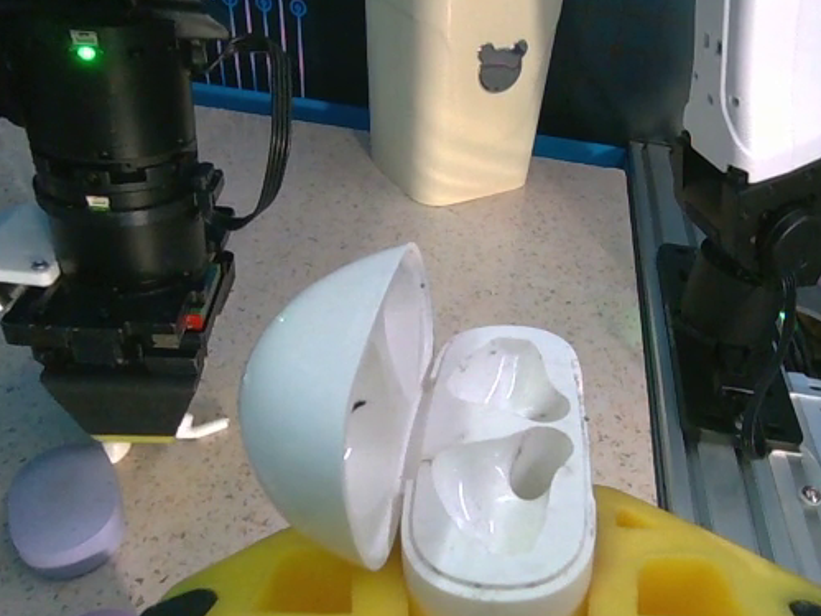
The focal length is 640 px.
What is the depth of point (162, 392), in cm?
27.0
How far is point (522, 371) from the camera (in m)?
0.086
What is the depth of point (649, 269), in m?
0.500
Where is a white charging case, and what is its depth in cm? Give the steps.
Pixel: (461, 452)
Endpoints: (286, 306), (589, 577)
Size in pixels = √((589 - 286)² + (577 - 306)²) = 407 px
Real size ≈ 4.0 cm
Depth = focal length · real size / size in pixels = 640 · 4.0 / 407 = 6.3 cm
